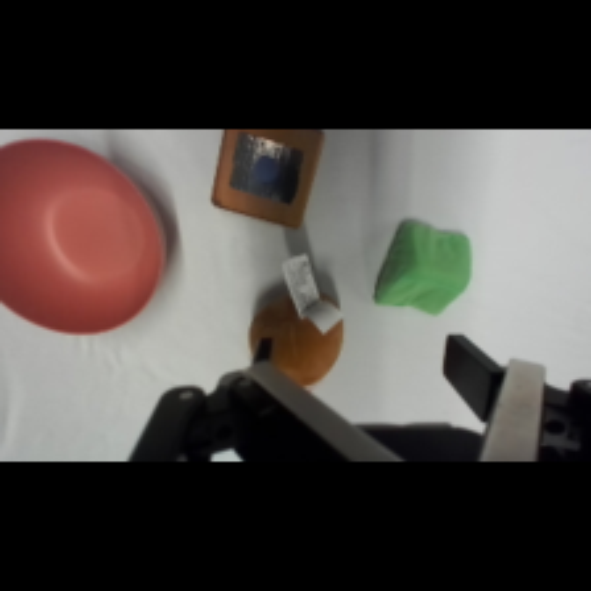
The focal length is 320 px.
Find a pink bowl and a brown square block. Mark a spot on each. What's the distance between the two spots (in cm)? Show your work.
Pink bowl: pixel (83, 251), depth ≈ 33.8 cm
Brown square block: pixel (267, 175), depth ≈ 28.9 cm
Offset in the image plane ≈ 21.0 cm
Depth offset = 33.8 - 28.9 = 4.9 cm
Straight-line distance = √(offset in the image plane² + depth offset²) = √(21.0² + 4.9²) = 21.6 cm
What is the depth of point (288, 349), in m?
0.301
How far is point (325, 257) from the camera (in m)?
0.351
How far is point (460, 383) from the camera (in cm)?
13.3
